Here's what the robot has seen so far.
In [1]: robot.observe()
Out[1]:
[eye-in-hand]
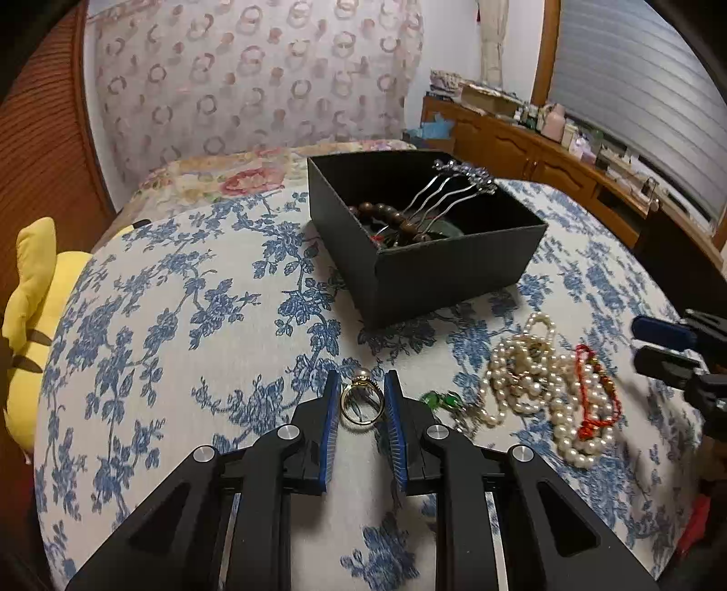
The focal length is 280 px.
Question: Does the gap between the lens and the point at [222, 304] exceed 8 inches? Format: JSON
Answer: {"estimate": false}

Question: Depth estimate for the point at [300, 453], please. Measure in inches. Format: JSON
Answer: {"estimate_in": 2.9}

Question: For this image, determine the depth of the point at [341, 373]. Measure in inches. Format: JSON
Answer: {"estimate_in": 5.5}

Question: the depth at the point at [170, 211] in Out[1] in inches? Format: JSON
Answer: {"estimate_in": 28.4}

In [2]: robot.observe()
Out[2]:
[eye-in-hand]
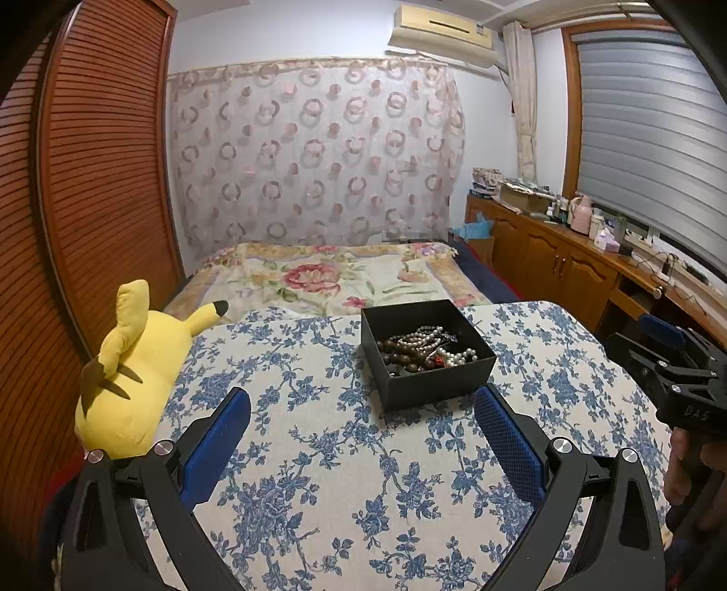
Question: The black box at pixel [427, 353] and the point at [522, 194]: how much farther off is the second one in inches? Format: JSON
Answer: {"estimate_in": 46.5}

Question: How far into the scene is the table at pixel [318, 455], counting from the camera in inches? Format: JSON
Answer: {"estimate_in": 9.5}

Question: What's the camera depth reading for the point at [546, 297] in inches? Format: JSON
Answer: {"estimate_in": 56.0}

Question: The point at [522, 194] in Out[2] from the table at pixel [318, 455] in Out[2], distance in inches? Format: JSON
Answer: {"estimate_in": 75.3}

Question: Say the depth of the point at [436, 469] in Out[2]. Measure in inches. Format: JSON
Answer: {"estimate_in": 9.0}

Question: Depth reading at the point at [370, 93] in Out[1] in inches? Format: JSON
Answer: {"estimate_in": 62.0}

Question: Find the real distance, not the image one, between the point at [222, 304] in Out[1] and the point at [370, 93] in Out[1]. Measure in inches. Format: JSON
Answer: {"estimate_in": 82.7}

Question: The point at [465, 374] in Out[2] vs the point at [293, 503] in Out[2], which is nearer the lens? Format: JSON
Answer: {"estimate": "point at [293, 503] in Out[2]"}

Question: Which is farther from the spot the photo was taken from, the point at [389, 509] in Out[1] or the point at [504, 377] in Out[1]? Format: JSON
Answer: {"estimate": "point at [504, 377] in Out[1]"}

